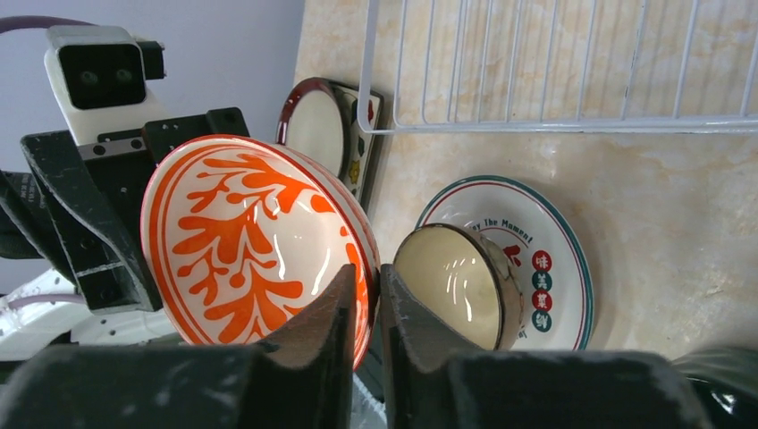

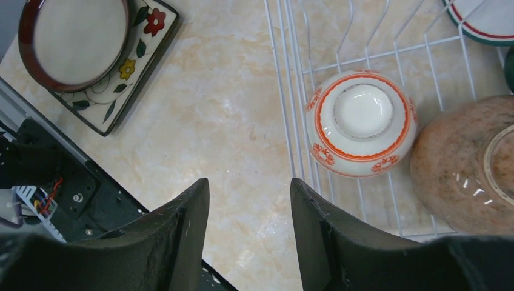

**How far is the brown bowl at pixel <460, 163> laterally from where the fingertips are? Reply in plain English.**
The lateral move that lines the hand up with the brown bowl at pixel <460, 163> is 16.3 cm right.

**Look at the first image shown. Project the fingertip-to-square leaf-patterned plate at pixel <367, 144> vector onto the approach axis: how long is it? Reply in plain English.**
The remaining forward travel before the fingers are even with the square leaf-patterned plate at pixel <367, 144> is 32.0 cm.

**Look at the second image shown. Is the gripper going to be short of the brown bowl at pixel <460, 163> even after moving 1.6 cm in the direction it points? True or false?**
true

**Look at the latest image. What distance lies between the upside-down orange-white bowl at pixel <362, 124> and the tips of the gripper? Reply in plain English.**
The distance separating the upside-down orange-white bowl at pixel <362, 124> from the fingertips is 12.2 cm.

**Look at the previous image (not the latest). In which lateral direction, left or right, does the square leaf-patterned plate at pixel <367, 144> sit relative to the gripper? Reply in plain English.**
To center on the square leaf-patterned plate at pixel <367, 144>, the arm must translate left.

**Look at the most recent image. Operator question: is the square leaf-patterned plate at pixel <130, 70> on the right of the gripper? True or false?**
false

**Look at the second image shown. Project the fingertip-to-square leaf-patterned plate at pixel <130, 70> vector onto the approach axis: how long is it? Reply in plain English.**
The approach depth from the fingertips to the square leaf-patterned plate at pixel <130, 70> is about 25.7 cm.

